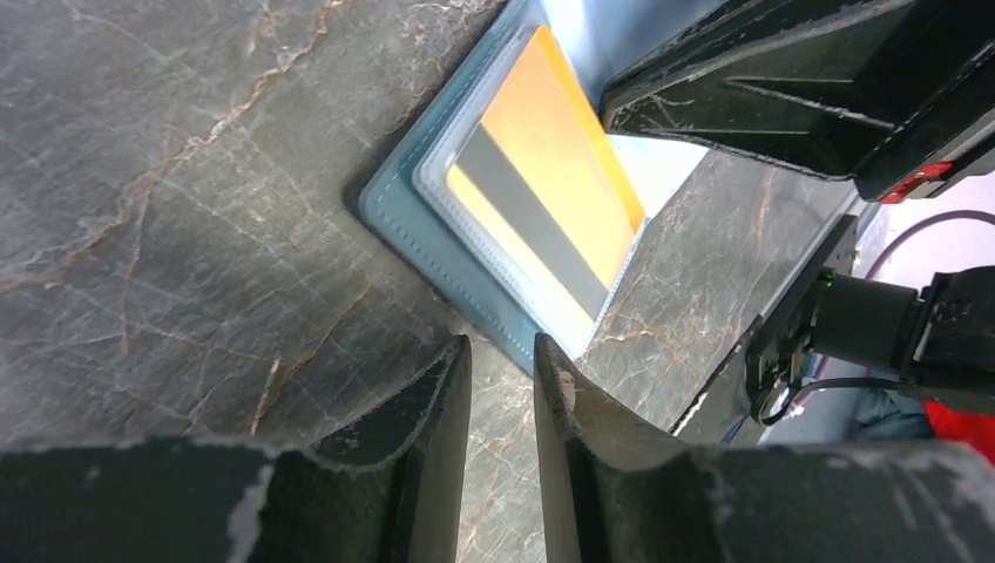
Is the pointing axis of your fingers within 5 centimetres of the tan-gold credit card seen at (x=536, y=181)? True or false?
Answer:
true
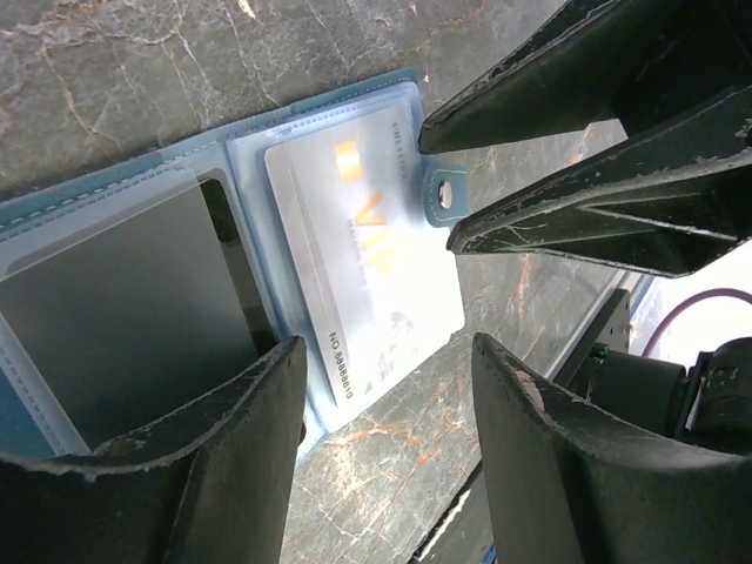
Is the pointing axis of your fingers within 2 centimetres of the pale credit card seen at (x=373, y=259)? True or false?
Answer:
true
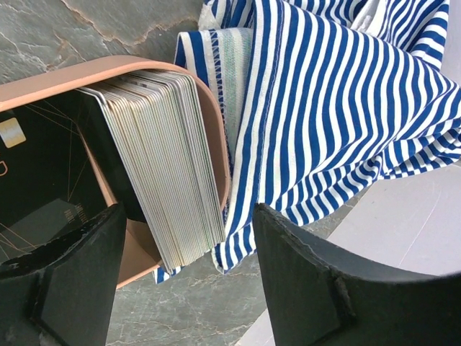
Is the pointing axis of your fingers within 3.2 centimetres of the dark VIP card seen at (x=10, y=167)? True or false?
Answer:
false
